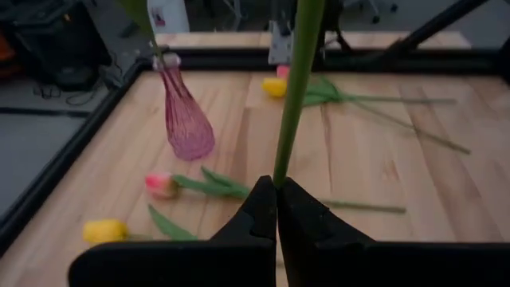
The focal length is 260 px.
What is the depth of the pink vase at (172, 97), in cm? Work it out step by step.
Actual size ≈ 15.1 cm
Edges: (155, 59), (201, 157)
Size in pixels = √((201 - 155)² + (157 - 59)²) = 108 px
Depth = focal length · actual size / size in pixels = 260 · 15.1 / 108 = 36.4 cm
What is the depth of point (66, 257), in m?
0.299
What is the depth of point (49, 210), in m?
0.344
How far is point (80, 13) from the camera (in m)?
1.939
